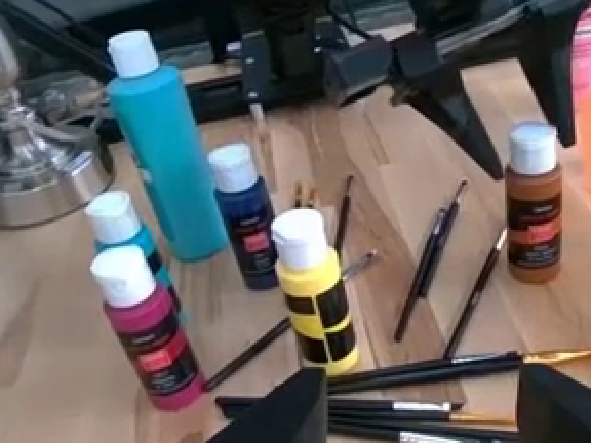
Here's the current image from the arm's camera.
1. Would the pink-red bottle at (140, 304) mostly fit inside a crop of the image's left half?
yes
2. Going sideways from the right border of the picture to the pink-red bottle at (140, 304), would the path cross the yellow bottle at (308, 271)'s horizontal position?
yes
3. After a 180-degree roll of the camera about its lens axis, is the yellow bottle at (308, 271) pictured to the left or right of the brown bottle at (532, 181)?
right
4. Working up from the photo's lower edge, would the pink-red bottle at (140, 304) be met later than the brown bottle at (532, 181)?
no
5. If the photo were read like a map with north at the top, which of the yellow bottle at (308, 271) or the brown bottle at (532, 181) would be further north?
the brown bottle
